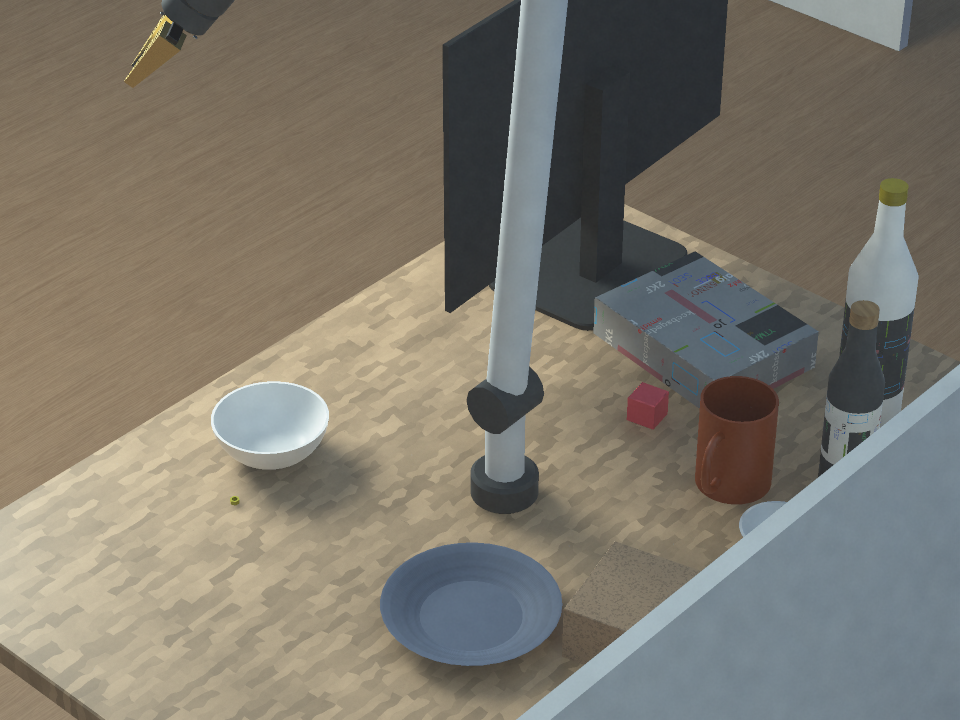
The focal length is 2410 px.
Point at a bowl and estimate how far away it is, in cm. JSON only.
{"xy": [270, 424], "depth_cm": 272.0}
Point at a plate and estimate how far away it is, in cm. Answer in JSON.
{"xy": [471, 604], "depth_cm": 248.4}
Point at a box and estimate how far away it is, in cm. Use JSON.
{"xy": [703, 328], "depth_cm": 279.2}
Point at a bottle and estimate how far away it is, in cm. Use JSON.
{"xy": [853, 389], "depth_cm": 254.7}
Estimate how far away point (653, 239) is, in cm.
302.0
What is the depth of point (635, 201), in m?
4.726
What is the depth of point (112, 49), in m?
5.213
